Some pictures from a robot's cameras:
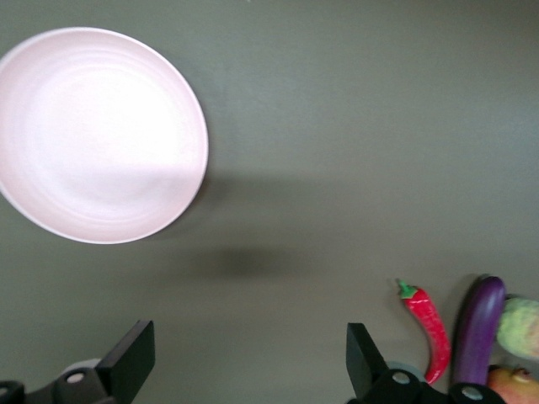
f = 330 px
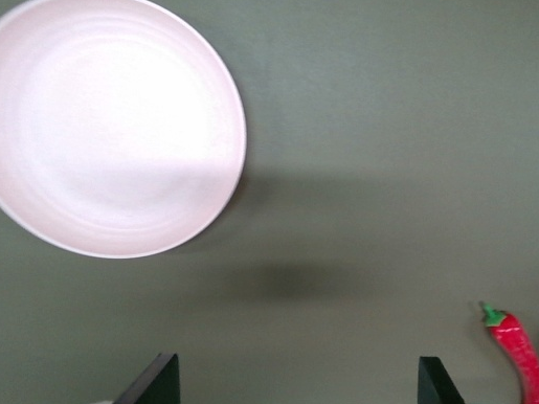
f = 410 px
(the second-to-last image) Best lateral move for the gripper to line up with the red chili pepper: right.
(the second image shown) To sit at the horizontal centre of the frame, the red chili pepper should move left.
